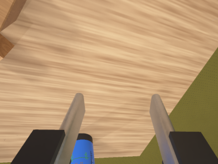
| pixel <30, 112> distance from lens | 10 in |
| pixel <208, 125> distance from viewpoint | 77 in |
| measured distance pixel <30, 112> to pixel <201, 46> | 12 in |
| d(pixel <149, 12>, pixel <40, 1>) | 5 in |
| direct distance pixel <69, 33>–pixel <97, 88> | 4 in |
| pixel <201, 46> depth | 9 in |
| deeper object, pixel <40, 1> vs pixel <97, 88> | Pixel <97, 88> |
